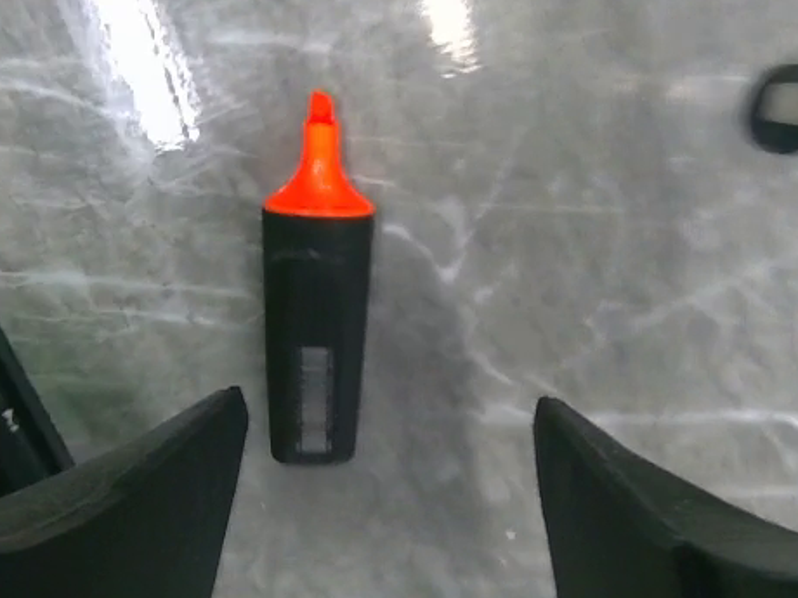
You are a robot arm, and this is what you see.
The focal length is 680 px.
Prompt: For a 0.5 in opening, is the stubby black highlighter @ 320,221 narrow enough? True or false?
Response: False

